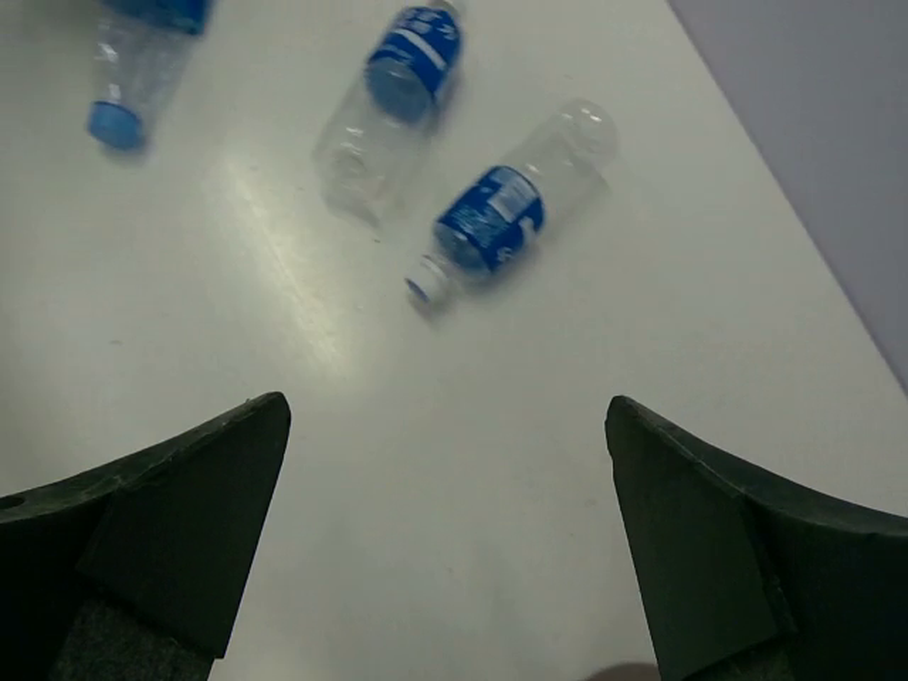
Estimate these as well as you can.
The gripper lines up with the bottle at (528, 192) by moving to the right.
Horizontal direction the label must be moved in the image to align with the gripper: left.
